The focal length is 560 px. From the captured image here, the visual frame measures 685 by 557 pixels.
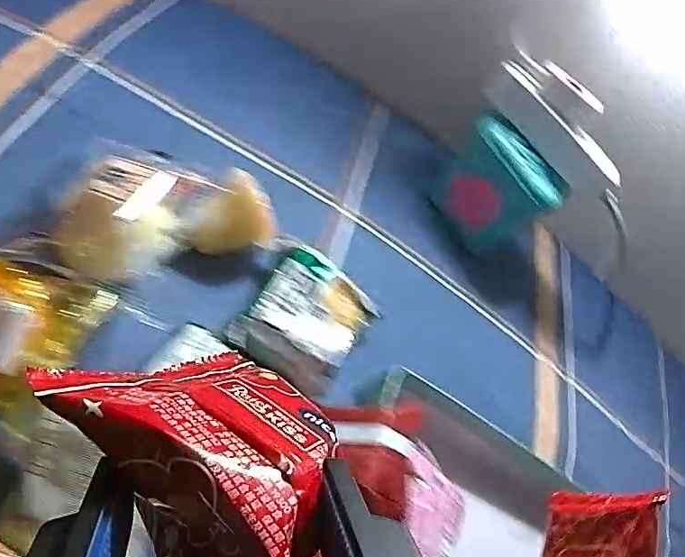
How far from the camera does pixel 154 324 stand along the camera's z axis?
10.03 inches

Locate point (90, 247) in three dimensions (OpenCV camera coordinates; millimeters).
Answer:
(-105, -15, 216)

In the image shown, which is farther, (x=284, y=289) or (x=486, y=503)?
(x=486, y=503)

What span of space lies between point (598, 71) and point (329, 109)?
9.27 inches

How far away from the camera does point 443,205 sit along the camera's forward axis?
17.03 inches

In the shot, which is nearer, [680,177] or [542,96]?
[542,96]

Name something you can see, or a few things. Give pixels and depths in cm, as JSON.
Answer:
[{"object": "crumpled red snack packet", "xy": [230, 506], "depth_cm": 9.2}]

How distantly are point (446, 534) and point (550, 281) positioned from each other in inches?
12.22

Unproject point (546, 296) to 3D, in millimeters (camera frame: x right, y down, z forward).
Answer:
(185, 13, 477)

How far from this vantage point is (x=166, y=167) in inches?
9.74

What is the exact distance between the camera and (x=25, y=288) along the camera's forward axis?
0.584 feet

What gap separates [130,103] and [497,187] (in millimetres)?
260

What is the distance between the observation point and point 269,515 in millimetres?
93

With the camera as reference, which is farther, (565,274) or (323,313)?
(565,274)

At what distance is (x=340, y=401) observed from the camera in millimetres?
293

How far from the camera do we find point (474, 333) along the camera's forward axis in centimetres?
38.8

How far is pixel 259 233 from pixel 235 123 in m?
0.112

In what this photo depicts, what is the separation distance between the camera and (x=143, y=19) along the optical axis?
1.220 feet
